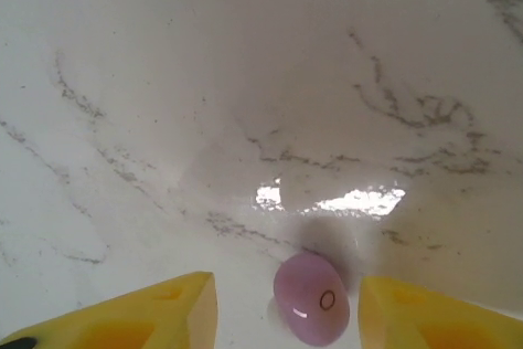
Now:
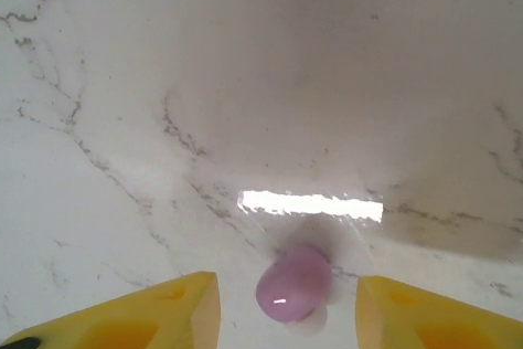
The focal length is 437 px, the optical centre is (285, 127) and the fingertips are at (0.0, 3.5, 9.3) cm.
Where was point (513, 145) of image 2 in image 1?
[374, 73]
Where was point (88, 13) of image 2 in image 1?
out of view
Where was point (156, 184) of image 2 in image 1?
[67, 152]
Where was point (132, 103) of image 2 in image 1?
[30, 69]
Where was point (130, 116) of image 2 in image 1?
[31, 82]
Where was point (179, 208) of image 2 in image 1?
[91, 174]
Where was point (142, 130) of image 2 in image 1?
[44, 96]
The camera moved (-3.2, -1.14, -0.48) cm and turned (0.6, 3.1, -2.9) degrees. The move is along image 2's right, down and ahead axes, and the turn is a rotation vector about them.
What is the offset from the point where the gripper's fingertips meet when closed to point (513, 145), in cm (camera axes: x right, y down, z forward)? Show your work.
In image 1: (374, 73)
Lens distortion: small
Corrected for the turn = (374, 73) rotated by (-0.6, -3.1, 2.9) degrees = (352, 82)
Disparity in x = 352 − 513 = -161 px
Pixels from centre = 352 − 285 = 67 px
Depth = (focal length × move right − pixels from centre × move ahead) ÷ disparity = (437 × (-3.2) − 67 × (-0.48)) ÷ (-161) = (-1398.4 − (-32.16)) ÷ (-161) = -1366.24 ÷ (-161) = 8.5 cm
Right of the camera = (x − centre x) × depth ÷ focal length = (513 − 285) × 8.5 ÷ 437 = 4.4 cm
Down from the camera = (y − centre y) × depth ÷ focal length = (145 − 127) × 8.5 ÷ 437 = 0.4 cm
From the fingertips = (right, down, depth) − fingertips = (4.4, 0.4, 8.5) − (0.0, 3.5, 9.3) = (4.4, -3.1, -0.8) cm
Between the fingers? no
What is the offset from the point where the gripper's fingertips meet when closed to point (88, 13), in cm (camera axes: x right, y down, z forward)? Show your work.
In image 1: out of view, so can't triangulate
Depth by eye ≈ 10.9 cm
Right of the camera = (x − centre x) × depth ÷ focal length = (88 − 285) × 10.9 ÷ 437 = -4.9 cm
Down from the camera = (y − centre y) × depth ÷ focal length = (13 − 127) × 10.9 ÷ 437 = -2.8 cm
From the fingertips = (right, down, depth) − fingertips = (-4.9, -2.8, 10.9) − (0.0, 3.5, 9.3) = (-4.9, -6.3, 1.6) cm
Between the fingers? no
